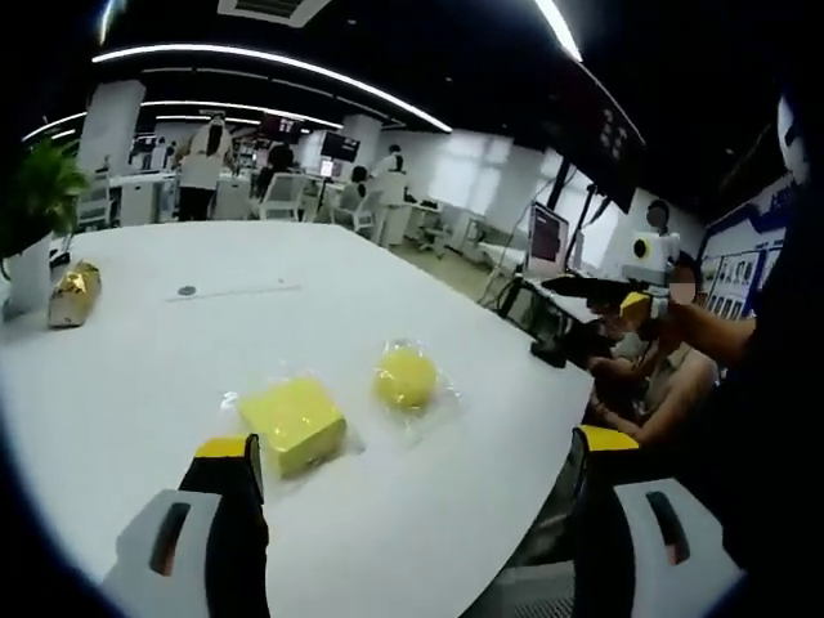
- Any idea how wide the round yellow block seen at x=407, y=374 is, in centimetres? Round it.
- ~7 centimetres
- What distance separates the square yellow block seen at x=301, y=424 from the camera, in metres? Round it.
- ~0.21 metres
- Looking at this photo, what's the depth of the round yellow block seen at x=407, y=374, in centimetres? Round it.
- ~33 centimetres
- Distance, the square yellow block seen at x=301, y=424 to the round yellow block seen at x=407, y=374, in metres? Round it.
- ~0.15 metres
